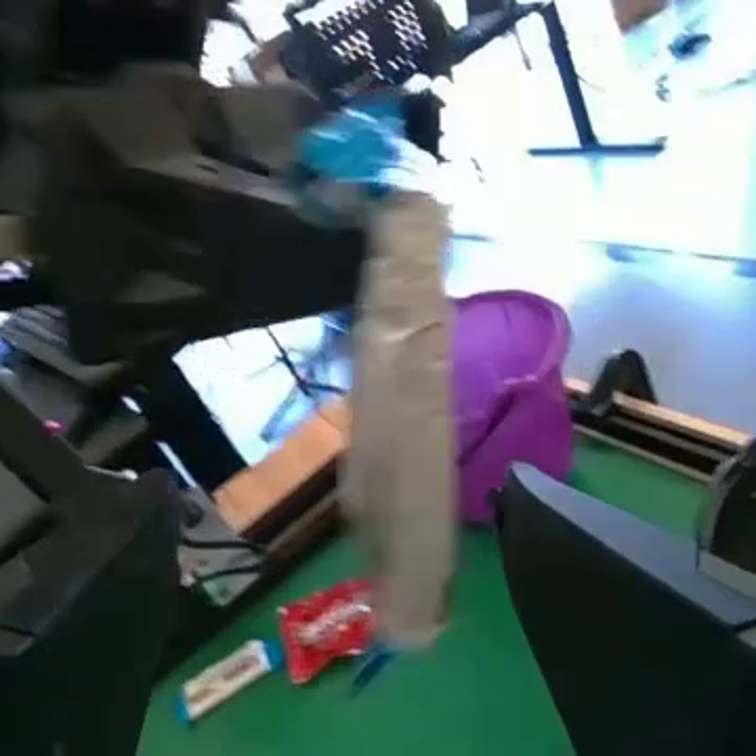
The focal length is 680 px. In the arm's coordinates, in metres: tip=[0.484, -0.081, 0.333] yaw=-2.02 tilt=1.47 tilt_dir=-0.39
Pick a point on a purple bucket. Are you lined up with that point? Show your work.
Purple bucket: pixel (509, 400)
Spot straight below the gripper: below the picture
Offset right in the picture ≈ 0.049 m
Offset up in the picture ≈ 0.286 m
Picture right, in the arm's axes = (cos(yaw), sin(yaw)) = (cos(-2.02), sin(-2.02)) = (-0.434, -0.901)
Picture up, in the arm's axes = (-sin(yaw), cos(yaw)) = (0.901, -0.434)
Move = offset right · picture right + offset up · picture up = 0.049 · (-0.434, -0.901) + 0.286 · (0.901, -0.434) = (0.236, -0.168) m
New position = tip + move = (0.484, -0.081) + (0.236, -0.168) = (0.720, -0.249) m
Distance to move = √(0.236² + (-0.168)²) = 0.290 m
Lined up (within 0.02 m)? 0.290 ≥ 0.02, so no
